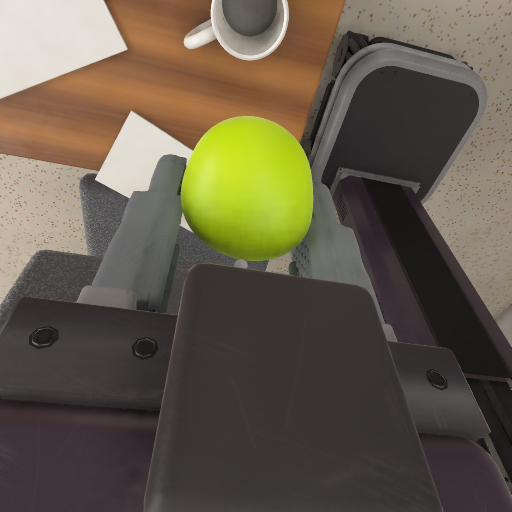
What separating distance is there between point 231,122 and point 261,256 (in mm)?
44

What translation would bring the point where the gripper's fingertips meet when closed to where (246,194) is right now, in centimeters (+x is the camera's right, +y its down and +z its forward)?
(0.3, 0.7, -4.8)

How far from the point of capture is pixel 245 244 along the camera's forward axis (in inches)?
4.47

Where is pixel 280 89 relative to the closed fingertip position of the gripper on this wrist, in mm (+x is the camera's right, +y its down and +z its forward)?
(35, -172, 268)

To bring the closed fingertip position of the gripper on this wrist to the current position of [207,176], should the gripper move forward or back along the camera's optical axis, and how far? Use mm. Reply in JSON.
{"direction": "back", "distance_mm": 47}

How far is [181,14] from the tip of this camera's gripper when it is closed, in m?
0.321

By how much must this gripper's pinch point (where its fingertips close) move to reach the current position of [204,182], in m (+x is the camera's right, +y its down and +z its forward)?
(-0.010, 0.003, -0.046)

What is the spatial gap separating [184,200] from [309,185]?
0.136 ft

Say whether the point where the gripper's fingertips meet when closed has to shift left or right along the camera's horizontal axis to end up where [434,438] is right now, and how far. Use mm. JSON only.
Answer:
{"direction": "right", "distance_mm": 40}

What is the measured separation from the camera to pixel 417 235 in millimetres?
887

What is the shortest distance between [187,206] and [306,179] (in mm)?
40

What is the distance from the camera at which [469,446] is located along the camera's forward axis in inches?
2.63

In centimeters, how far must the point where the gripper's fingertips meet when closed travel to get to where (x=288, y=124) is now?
33.2

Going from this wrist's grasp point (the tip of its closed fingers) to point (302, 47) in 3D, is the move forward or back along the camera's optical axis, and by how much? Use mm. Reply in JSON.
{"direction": "forward", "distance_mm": 239}

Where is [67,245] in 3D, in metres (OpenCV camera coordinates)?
(-0.825, -0.046, 1.564)

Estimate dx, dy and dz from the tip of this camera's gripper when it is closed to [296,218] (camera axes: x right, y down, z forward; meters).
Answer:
(0.019, 0.014, -0.040)

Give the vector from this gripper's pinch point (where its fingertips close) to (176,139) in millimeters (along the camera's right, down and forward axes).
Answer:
(-97, -125, 307)

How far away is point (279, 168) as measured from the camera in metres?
0.109

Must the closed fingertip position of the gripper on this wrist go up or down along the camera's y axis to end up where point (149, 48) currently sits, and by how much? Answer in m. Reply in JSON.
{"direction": "up", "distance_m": 0.202}

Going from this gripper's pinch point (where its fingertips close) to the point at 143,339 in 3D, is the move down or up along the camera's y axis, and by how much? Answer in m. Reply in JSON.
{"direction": "down", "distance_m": 0.042}
